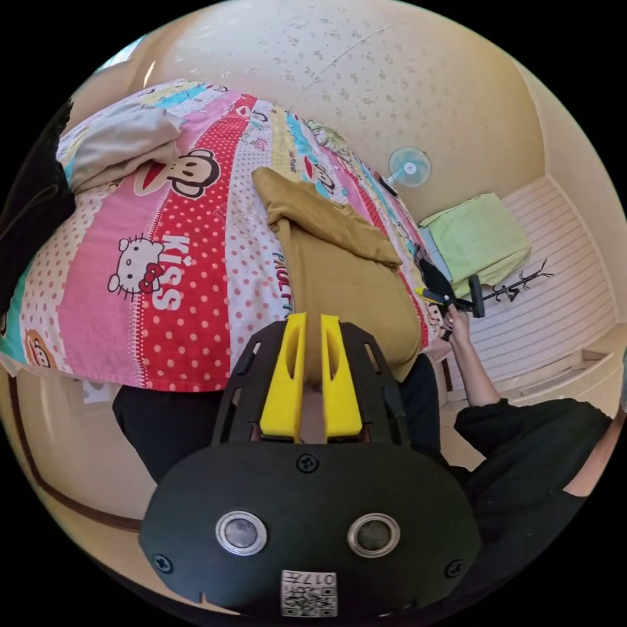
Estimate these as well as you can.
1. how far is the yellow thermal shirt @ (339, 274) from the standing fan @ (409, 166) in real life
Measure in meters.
Around 1.498 meters
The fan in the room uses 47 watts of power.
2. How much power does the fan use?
47 watts
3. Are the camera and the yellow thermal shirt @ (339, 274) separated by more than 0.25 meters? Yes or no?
Yes
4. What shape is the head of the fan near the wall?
round
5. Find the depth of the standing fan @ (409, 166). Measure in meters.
Around 1.055 meters
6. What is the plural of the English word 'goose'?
geese
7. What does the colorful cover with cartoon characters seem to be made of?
fabric
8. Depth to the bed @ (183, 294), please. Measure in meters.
Around 0.182 meters
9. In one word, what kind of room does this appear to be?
bedroom
